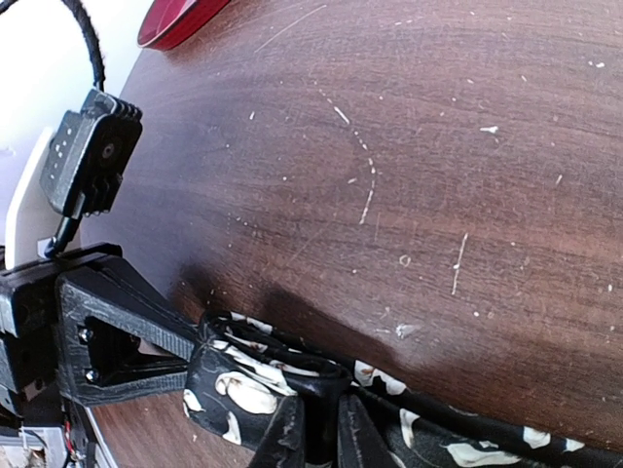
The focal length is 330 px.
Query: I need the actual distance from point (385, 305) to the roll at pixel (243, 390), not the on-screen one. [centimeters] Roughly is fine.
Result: 5 centimeters.
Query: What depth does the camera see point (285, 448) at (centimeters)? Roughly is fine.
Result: 6 centimeters.
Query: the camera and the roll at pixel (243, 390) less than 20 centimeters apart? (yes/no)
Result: Yes.
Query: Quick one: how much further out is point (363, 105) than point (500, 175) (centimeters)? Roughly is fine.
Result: 4 centimeters.
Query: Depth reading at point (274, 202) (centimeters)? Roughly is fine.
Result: 14 centimeters.
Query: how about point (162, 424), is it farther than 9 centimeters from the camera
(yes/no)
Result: Yes.
